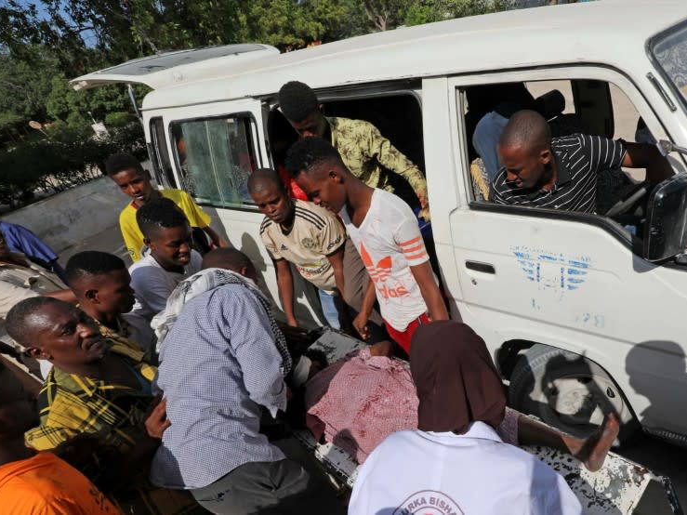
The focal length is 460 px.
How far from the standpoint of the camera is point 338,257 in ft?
9.79

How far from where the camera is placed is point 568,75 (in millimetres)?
1845

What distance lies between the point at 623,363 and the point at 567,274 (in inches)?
19.1

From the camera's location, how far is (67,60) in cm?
1059

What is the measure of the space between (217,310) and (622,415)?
2.04 metres

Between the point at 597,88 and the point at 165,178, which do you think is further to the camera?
the point at 165,178

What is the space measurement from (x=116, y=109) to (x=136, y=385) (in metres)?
29.7

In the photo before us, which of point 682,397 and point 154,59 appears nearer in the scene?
point 682,397

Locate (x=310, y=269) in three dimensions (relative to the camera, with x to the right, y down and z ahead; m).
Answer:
(-0.22, 0.08, 3.07)

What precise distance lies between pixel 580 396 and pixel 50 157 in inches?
409

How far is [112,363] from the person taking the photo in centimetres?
237

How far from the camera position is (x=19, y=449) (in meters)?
1.72

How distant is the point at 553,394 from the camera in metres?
2.46

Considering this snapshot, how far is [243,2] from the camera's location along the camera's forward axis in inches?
424

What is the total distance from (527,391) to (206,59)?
4337 mm

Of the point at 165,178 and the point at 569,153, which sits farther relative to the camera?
the point at 165,178

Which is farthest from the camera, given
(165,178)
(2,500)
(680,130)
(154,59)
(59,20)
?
(59,20)

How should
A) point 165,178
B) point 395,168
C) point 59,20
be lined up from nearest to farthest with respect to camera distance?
point 395,168 < point 165,178 < point 59,20

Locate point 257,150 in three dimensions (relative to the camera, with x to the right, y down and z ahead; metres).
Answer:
(-0.60, -0.75, 3.25)

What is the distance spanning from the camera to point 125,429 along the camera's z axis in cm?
211

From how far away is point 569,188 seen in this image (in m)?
2.11

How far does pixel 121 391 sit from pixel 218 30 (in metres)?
10.1

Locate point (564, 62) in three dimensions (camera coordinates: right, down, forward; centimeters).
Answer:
(88, -78, 183)
